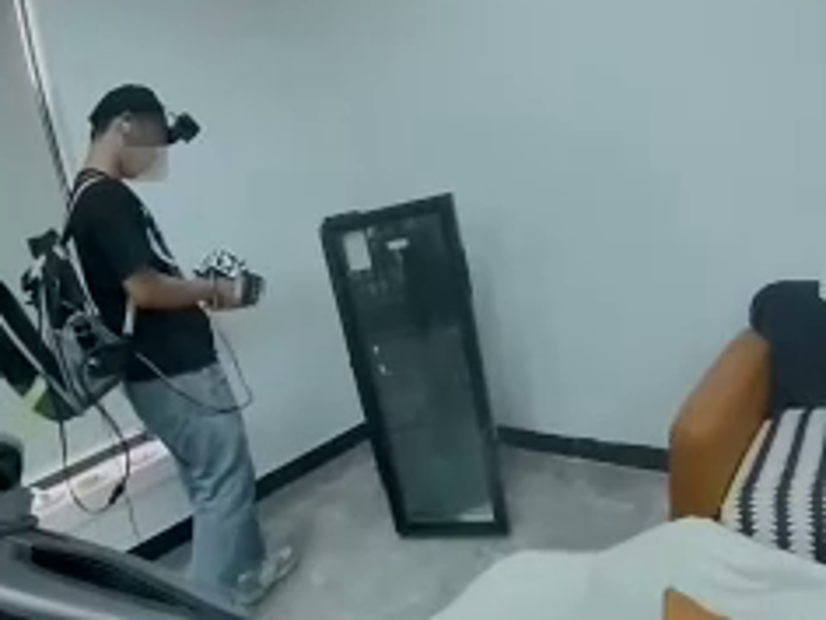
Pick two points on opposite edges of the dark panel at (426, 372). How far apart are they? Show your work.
Actual size ≈ 37.2 cm
Edges: (360, 387), (479, 361)
Apparent size = √((479 - 360)² + (387 - 361)²) = 122 px
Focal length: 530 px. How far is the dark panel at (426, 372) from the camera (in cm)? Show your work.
Distance = focal length × actual size / apparent size = 530 × 37.2 / 122 = 161.6 cm
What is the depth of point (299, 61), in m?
2.141
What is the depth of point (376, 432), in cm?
165.3
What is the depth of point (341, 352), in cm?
251.6
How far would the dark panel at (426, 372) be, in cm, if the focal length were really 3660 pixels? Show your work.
Distance = focal length × actual size / apparent size = 3660 × 37.2 / 122 = 1116.0 cm
